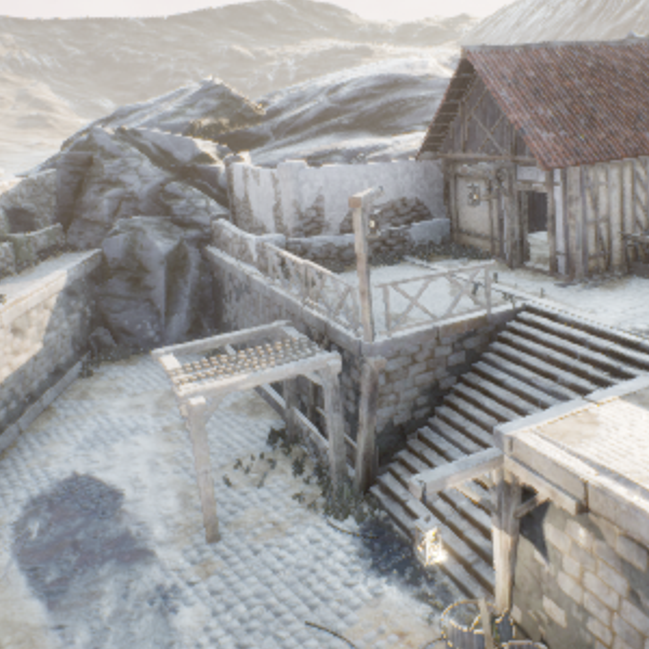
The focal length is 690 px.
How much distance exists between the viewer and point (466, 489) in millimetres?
10073

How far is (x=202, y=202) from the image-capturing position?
90.2ft

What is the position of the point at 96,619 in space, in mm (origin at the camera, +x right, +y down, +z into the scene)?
(-3701, 4767, 12763)

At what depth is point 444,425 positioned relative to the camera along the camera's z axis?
14911 mm

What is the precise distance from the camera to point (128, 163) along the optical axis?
28.0 meters

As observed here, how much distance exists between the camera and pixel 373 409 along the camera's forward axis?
14642 millimetres

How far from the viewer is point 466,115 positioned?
18794mm

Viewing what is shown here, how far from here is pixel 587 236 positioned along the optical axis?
16.5 m

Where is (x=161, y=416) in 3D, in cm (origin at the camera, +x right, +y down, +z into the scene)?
(-442, 238, 2031)

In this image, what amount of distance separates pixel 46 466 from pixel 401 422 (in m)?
9.08

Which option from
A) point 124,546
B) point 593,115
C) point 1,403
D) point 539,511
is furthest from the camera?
point 1,403

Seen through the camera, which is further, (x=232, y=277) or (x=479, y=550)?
(x=232, y=277)

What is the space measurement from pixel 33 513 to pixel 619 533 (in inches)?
493

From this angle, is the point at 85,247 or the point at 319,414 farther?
the point at 85,247

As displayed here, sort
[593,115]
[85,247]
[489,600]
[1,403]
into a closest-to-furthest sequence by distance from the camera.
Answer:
[489,600] < [593,115] < [1,403] < [85,247]

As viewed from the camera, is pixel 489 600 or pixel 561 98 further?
pixel 561 98

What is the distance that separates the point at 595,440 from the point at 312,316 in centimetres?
837

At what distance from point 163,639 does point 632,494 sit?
7.81 metres

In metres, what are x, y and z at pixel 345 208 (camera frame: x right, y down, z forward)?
(0.69, -3.65, 21.04)

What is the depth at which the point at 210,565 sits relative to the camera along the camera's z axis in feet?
44.9

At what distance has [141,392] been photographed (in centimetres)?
2218

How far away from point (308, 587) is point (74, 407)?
1154 centimetres

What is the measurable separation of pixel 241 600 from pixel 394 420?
4.49 metres
